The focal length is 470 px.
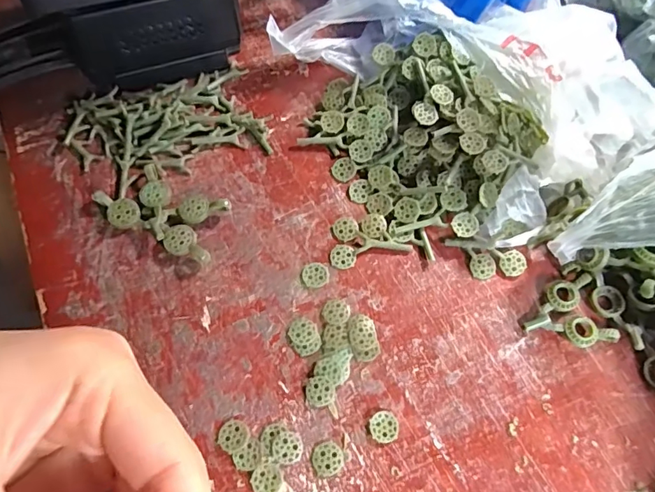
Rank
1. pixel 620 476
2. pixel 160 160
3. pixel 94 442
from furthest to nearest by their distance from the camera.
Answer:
pixel 160 160 > pixel 620 476 > pixel 94 442

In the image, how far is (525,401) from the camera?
19.6 centimetres

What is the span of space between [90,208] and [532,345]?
8.16 inches

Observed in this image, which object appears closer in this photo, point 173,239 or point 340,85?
point 173,239

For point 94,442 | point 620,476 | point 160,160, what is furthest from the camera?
point 160,160

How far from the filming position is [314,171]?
0.768 ft

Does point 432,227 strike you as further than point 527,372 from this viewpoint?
Yes

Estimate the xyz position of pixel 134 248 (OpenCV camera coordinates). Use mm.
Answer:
(-86, 1, 212)

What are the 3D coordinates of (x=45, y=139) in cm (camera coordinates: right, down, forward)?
(-13.8, -5.2, 23.1)

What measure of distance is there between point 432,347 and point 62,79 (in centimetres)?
22.3

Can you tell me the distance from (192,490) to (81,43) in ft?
0.68

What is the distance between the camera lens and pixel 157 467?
0.370 ft

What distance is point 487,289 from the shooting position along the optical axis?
21.5 centimetres

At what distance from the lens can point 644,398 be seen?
200mm

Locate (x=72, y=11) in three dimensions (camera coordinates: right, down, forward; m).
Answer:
(-0.107, -0.098, 0.198)

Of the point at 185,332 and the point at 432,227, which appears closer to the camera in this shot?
the point at 185,332

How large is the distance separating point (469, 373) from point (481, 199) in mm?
78

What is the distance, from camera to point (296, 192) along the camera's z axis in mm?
228

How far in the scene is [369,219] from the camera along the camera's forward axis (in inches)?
8.76

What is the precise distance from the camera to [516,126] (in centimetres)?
22.9

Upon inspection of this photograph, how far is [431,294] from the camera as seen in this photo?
0.21 meters

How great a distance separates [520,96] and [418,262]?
8.3 cm

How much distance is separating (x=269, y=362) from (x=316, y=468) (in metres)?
0.04
